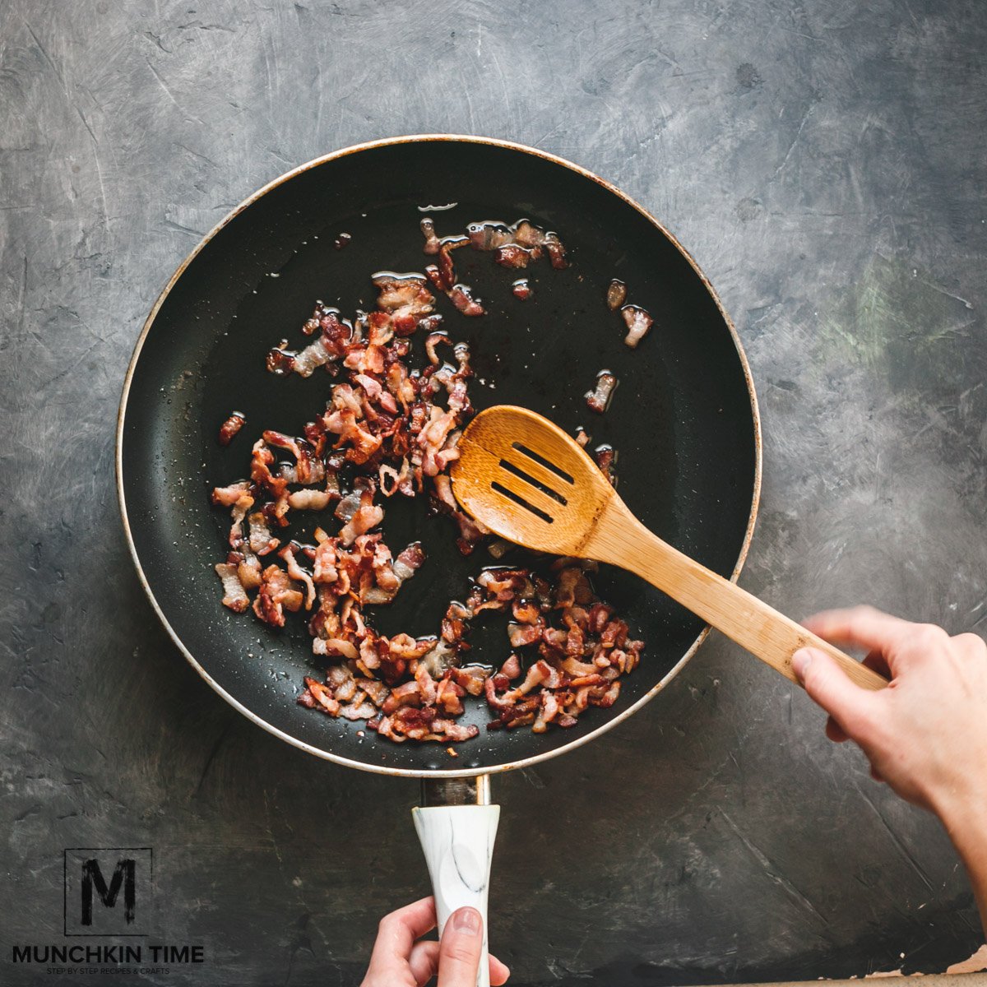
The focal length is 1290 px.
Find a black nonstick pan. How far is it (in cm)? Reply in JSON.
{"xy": [513, 361], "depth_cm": 58.8}
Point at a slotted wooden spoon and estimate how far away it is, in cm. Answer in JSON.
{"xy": [604, 529], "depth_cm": 55.9}
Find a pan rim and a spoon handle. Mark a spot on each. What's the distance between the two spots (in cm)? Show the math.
Pan rim: at (134, 365), depth ≈ 55.3 cm
Spoon handle: at (714, 595), depth ≈ 53.6 cm
Gap across the image ≈ 26.4 cm
Depth gap = 55.3 - 53.6 = 1.7 cm
Straight-line distance = √(gap across the image² + depth gap²) = √(26.4² + 1.7²) = 26.5 cm
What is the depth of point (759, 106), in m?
0.61
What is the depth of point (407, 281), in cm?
58.7
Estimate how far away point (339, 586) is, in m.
0.58
